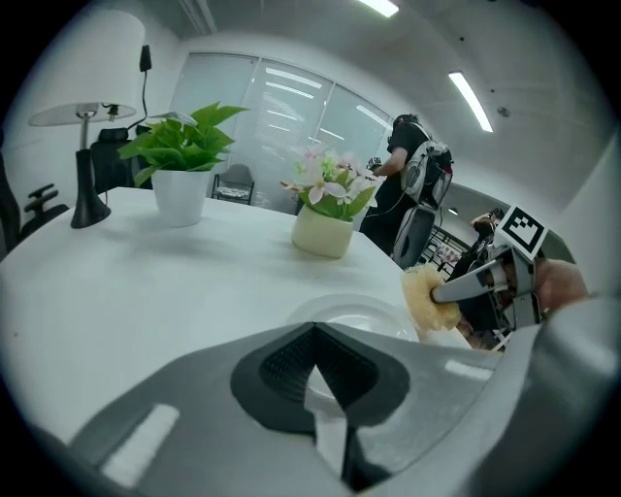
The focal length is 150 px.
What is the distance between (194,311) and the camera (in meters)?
0.11

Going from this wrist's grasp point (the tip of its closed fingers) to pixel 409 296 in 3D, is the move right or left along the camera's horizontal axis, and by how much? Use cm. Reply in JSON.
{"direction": "right", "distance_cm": 13.5}

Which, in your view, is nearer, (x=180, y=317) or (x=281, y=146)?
(x=180, y=317)

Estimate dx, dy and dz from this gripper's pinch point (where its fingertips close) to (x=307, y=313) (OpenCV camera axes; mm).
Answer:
(-13, 17, 48)

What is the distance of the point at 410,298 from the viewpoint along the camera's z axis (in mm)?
185

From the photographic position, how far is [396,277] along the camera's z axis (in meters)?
0.32

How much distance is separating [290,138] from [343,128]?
801mm

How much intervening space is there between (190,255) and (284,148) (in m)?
2.13

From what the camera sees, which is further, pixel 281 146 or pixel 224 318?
pixel 281 146

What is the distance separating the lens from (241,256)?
0.20 m

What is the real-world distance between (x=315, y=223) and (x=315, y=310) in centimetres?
14.8

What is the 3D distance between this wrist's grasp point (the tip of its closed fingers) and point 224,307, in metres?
0.10

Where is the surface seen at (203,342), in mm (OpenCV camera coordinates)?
(-89, 75, 93)

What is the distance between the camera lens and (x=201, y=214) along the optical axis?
0.24 meters

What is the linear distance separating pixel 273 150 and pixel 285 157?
0.642ft

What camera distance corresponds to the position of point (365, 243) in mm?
447

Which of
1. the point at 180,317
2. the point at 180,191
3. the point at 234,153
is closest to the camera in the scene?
the point at 180,317

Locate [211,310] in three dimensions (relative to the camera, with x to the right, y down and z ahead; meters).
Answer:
(-0.097, 0.057, 0.119)

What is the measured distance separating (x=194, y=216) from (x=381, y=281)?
37.5 cm

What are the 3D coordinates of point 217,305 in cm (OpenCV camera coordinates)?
(-9.3, 5.4, 12.6)

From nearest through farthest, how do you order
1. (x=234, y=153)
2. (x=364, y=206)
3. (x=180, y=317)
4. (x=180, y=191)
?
(x=180, y=317) < (x=180, y=191) < (x=364, y=206) < (x=234, y=153)

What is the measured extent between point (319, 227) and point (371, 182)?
130 millimetres

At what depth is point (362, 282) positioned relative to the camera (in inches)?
9.80

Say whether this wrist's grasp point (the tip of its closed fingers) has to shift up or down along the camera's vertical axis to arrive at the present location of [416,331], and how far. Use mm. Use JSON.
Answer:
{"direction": "down", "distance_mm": 70}

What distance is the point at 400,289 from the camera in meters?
0.27

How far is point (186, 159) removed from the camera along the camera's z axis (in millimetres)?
153

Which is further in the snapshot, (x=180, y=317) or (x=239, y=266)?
(x=239, y=266)
